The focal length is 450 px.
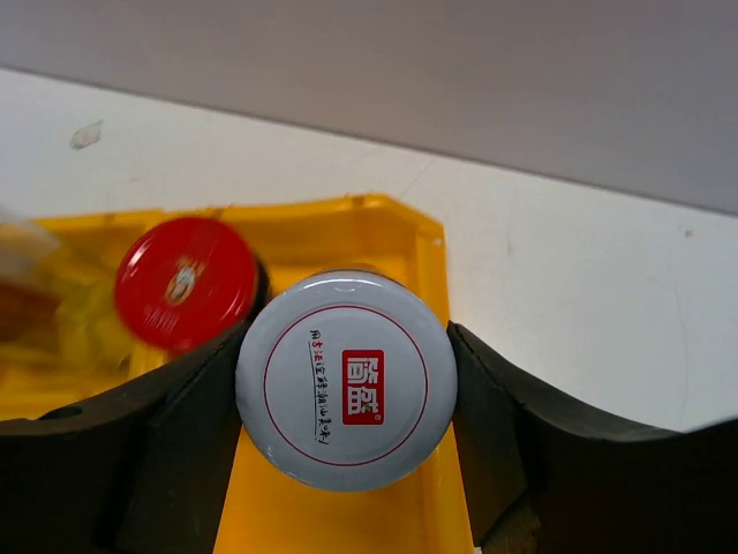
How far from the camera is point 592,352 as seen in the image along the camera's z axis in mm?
316

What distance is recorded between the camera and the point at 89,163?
39.2cm

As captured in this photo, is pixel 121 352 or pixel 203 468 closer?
pixel 203 468

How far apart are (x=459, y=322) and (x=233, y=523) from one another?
205 millimetres

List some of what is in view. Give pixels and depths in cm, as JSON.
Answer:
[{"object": "white-lidded jar", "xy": [347, 347], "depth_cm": 11.7}]

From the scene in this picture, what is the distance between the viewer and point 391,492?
0.294 metres

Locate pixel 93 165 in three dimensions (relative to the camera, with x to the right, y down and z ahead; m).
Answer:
(-0.241, -0.103, 0.391)

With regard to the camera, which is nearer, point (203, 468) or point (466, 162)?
point (203, 468)

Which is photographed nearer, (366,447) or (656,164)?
(366,447)

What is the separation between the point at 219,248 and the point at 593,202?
0.287 meters

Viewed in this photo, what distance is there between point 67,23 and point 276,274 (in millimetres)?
254

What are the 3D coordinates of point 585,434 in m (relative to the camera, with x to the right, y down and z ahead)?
(0.030, 0.021, 0.061)

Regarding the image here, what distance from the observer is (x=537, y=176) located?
1.180 feet

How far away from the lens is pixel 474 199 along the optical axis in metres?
0.358

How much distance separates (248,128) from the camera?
1.285 feet

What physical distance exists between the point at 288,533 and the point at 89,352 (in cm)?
17.7

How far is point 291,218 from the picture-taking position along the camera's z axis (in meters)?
0.280

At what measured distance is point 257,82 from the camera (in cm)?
35.0
